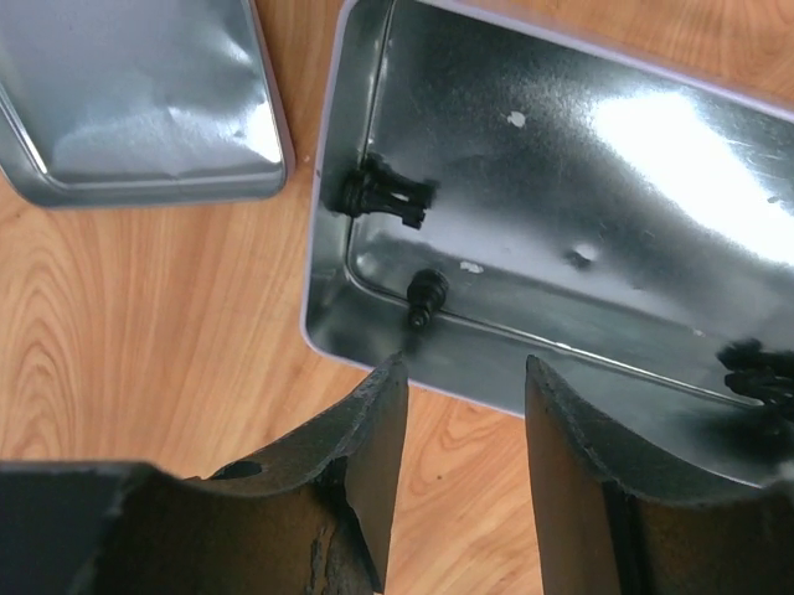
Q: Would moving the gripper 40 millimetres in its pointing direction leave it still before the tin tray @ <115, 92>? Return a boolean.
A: true
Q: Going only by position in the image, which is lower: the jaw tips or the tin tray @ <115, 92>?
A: the jaw tips
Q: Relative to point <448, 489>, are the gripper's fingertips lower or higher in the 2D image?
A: higher
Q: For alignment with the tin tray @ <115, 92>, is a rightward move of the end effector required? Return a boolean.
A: false
